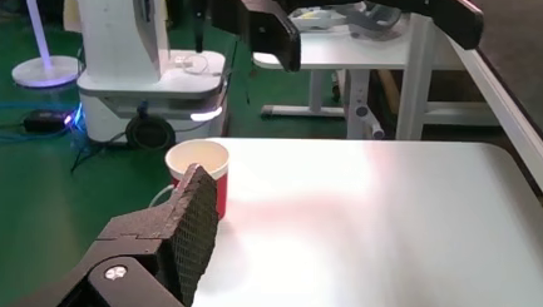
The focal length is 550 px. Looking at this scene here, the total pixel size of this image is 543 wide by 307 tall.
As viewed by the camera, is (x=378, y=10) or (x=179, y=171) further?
(x=378, y=10)

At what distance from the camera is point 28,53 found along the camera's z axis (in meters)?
3.387

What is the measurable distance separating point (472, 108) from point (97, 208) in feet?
4.932

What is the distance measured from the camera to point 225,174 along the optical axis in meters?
0.754

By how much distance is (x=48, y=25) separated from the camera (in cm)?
356.5

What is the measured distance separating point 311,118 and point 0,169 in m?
1.341

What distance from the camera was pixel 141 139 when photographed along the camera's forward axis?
2.394 metres

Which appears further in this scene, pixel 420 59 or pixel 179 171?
pixel 420 59

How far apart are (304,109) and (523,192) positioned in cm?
186.3

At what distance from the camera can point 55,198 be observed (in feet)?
7.371

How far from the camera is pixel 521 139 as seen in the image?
59.9cm

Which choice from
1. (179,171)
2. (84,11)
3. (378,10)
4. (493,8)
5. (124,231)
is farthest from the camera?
(84,11)

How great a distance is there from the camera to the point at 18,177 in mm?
2374

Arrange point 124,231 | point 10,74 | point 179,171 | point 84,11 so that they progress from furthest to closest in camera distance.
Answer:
point 10,74 > point 84,11 > point 179,171 > point 124,231

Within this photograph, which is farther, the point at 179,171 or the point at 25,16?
the point at 25,16

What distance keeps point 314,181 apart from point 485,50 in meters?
0.329

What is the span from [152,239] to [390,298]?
1.936 feet

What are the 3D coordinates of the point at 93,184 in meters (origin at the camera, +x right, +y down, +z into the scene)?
(-0.695, 0.124, 2.305)

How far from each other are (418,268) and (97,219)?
1655 millimetres

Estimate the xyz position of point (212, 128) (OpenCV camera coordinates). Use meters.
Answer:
(-0.239, -0.107, 2.378)

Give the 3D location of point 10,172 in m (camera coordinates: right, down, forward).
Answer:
(-1.044, 0.075, 2.398)

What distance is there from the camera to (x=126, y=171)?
2.372m

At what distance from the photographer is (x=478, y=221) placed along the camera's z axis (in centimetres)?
76.6
